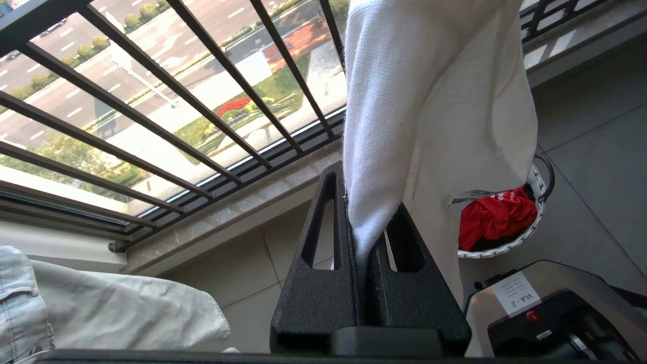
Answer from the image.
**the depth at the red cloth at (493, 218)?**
1116 mm

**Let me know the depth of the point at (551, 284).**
1122 mm

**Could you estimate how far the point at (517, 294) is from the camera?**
1138 mm

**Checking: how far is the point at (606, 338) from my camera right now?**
1113 mm

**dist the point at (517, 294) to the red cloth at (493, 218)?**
290 mm

